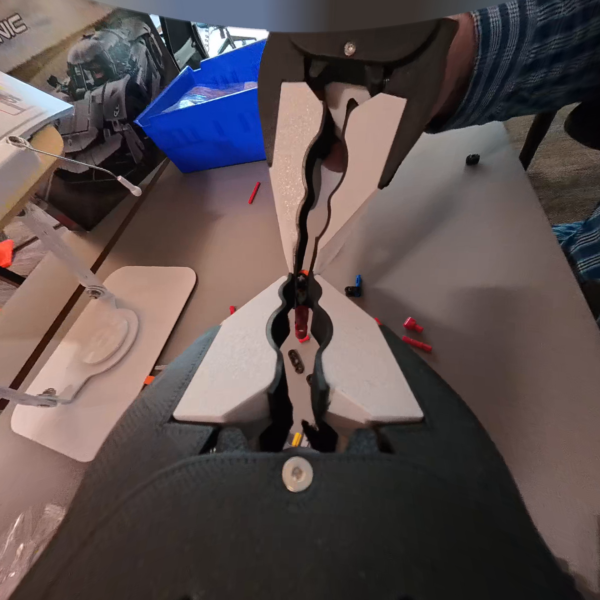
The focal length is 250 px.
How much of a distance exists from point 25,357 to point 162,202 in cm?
30.8

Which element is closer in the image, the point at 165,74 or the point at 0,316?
the point at 0,316

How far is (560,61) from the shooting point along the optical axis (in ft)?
0.64

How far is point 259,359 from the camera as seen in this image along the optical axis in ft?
0.26

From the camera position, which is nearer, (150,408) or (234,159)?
(150,408)

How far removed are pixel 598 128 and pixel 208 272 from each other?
0.44m

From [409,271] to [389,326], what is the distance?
0.06 metres

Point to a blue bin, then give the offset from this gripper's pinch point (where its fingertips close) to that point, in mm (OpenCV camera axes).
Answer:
(211,130), offset (-141, -253, 246)

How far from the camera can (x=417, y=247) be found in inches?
10.15

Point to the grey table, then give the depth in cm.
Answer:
(454, 259), 23.9 cm

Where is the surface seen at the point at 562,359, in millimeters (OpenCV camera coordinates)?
(184, 42, 177)

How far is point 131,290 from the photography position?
346 mm

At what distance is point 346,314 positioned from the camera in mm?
99

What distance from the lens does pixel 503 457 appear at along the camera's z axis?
159mm

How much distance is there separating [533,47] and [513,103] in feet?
0.13

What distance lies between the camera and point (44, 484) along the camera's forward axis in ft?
0.78

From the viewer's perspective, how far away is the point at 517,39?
7.00 inches

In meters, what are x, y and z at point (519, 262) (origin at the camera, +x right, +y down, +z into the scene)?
(0.192, -0.033, 0.220)

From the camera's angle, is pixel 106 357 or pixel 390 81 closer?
pixel 390 81
